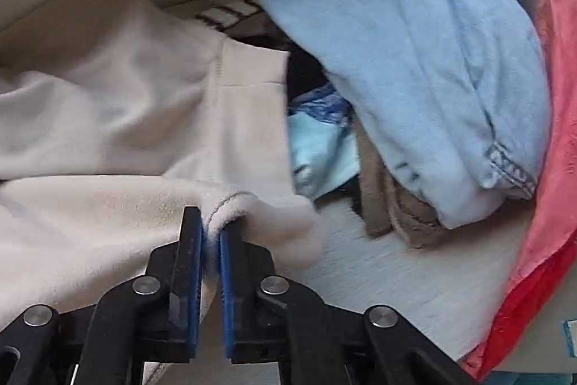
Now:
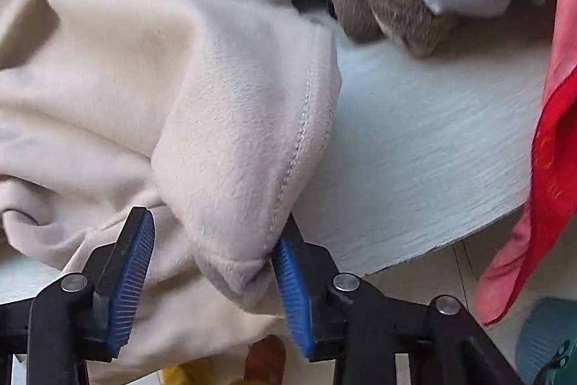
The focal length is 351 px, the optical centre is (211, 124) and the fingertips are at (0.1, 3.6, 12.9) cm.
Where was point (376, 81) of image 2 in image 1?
[382, 269]
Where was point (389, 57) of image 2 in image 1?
[395, 249]
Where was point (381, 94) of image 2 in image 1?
[386, 281]
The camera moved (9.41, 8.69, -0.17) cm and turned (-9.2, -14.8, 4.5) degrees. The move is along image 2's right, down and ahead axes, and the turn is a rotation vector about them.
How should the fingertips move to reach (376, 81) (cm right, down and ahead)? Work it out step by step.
In image 1: (382, 269)
Lens distortion: too large to triangulate
Depth by eye ≈ 19.8 cm
Right of the camera ≈ 10.1 cm
Down from the camera ≈ -2.7 cm
From the fingertips = (right, down, depth) − fingertips = (10.1, -2.7, 19.8) − (0.1, 3.6, 12.9) = (10.0, -6.3, 6.9) cm
Between the fingers? no
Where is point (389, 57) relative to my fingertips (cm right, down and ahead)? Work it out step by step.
In image 1: (395, 249)
Lens distortion: too large to triangulate
Depth by eye ≈ 20.0 cm
Right of the camera ≈ 11.3 cm
Down from the camera ≈ -4.2 cm
From the fingertips = (right, down, depth) − fingertips = (11.3, -4.2, 20.0) − (0.1, 3.6, 12.9) = (11.2, -7.8, 7.1) cm
Between the fingers? no
